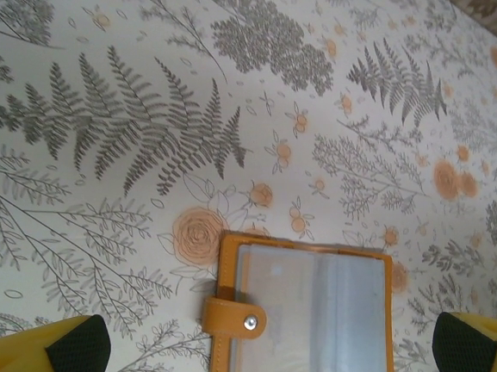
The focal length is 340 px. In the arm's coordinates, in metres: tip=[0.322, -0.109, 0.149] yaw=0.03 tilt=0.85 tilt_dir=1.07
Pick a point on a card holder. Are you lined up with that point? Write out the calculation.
Card holder: at (304, 319)
Spot straight below the gripper: (162, 312)
Gap right in the picture ≈ 0.100 m
Gap up in the picture ≈ -0.008 m
Picture right, in the arm's axes = (cos(yaw), sin(yaw)) = (cos(0.03), sin(0.03)) = (1.000, 0.030)
Picture up, in the arm's axes = (-sin(yaw), cos(yaw)) = (-0.030, 1.000)
Move = gap right · picture right + gap up · picture up = 0.100 · (1.000, 0.030) + (-0.008) · (-0.030, 1.000) = (0.100, -0.005) m
Goal = tip + move = (0.322, -0.109) + (0.100, -0.005) = (0.422, -0.114) m
Distance to move = √(0.100² + (-0.005)²) = 0.100 m
Lined up (within 0.02 m)? 0.100 ≥ 0.02, so no
